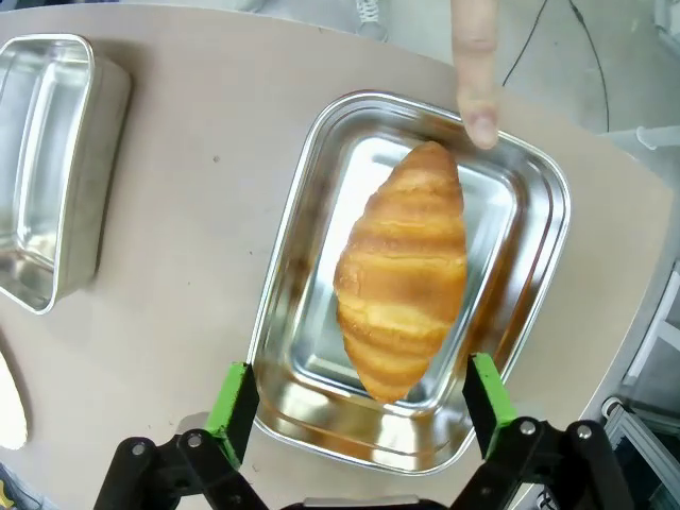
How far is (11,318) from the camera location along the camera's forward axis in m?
0.28

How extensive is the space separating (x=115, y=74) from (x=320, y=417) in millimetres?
249

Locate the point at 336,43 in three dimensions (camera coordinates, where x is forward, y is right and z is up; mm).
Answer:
(201, -3, 130)

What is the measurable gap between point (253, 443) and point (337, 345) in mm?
111

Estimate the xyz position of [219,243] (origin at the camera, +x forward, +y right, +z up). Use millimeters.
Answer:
(236, -77, 12)

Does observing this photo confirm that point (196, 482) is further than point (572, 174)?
No

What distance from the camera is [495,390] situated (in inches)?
4.31

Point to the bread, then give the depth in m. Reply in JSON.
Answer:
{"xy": [404, 271], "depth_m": 0.178}

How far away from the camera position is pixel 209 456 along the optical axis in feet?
0.28

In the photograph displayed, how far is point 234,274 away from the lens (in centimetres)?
23.9

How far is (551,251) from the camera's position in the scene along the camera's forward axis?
16.3 centimetres

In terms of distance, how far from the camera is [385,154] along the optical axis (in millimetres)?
209

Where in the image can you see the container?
[292,281]

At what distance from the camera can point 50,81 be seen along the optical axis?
0.721ft

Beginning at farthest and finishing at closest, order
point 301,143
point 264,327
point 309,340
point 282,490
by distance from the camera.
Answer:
point 282,490 → point 309,340 → point 301,143 → point 264,327

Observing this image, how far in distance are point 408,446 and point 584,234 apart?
17.3 cm

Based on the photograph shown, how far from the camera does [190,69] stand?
21.3 cm

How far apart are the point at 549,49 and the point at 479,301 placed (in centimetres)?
112.4

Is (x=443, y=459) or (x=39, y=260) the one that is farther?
(x=39, y=260)
